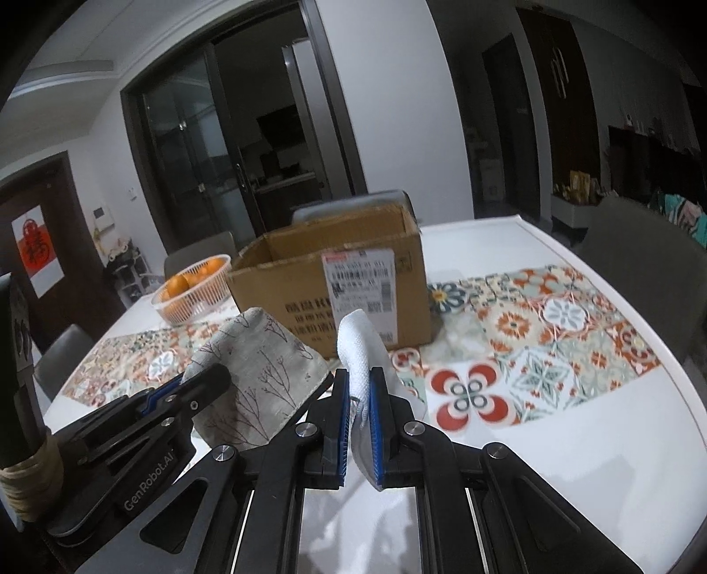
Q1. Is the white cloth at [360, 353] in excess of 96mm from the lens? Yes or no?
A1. Yes

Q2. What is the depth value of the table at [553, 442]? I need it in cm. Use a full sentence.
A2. In camera coordinates, the table at [553, 442] has a depth of 18.2cm.

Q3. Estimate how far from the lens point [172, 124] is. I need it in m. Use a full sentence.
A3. The camera is separated from point [172, 124] by 1.247m.

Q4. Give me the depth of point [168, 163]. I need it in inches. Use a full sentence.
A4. Measured from the camera, point [168, 163] is 55.6in away.

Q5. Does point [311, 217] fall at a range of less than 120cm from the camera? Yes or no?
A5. Yes

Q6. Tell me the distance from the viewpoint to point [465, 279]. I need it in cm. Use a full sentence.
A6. Along the camera's viewing axis, point [465, 279] is 44.5cm out.

